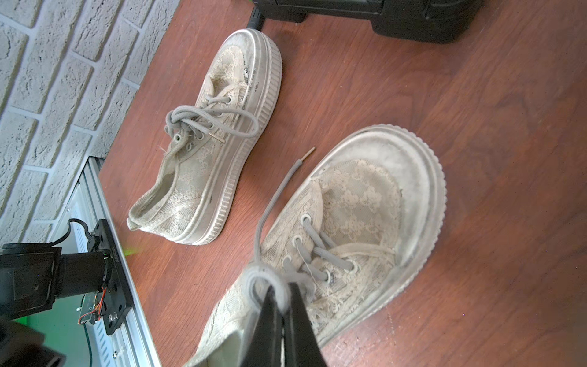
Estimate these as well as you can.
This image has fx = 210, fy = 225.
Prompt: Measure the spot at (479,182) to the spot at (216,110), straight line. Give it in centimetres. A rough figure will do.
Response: 22 centimetres.

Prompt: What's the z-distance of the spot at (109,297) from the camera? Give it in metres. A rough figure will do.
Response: 0.34 metres.

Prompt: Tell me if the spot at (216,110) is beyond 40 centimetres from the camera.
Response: No.

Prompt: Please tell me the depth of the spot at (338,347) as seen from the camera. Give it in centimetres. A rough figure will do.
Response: 17 centimetres.

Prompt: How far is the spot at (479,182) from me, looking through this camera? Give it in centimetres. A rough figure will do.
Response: 14 centimetres.

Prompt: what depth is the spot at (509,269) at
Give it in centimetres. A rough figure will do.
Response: 13 centimetres.

